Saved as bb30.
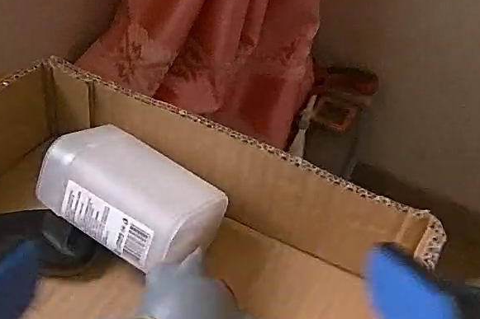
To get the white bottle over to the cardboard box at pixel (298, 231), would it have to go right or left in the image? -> right
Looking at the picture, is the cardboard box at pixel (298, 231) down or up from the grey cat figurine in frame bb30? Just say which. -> up
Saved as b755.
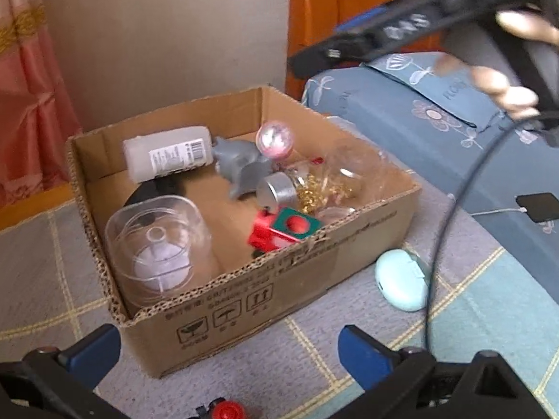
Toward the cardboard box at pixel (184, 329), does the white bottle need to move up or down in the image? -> down
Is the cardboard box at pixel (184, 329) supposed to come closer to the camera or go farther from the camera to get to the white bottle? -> farther
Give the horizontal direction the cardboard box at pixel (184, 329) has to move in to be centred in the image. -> right
